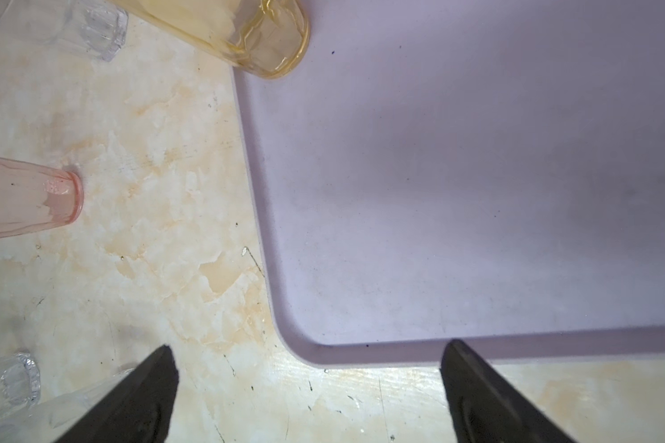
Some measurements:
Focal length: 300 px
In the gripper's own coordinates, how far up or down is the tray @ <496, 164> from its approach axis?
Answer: up: 2.0 centimetres
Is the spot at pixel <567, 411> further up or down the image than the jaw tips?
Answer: down
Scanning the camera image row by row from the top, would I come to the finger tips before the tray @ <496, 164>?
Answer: no
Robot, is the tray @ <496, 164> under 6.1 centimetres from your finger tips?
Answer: no
